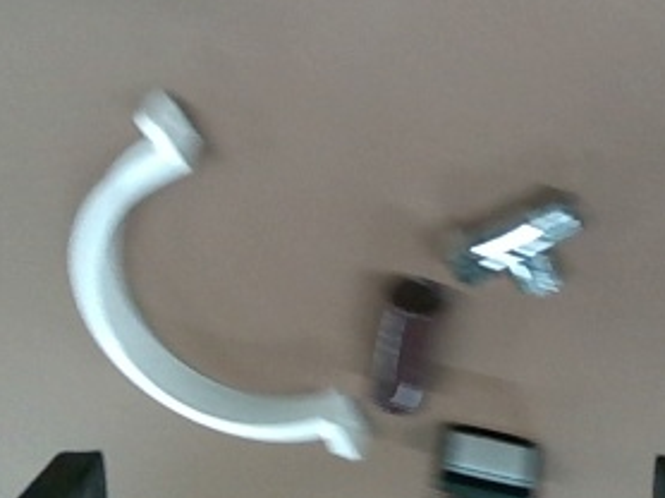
Estimate how far from the lens the spot at pixel (x=154, y=295) is. 481mm
Estimate how far from the lens the spot at pixel (x=245, y=214) is. 444mm
Estimate how far from the lens the spot at pixel (x=491, y=140) is. 397mm
Estimate how far from the lens the spot at pixel (x=223, y=111) is. 418mm
Estimate how far from the lens the spot at pixel (x=486, y=130) is. 395mm
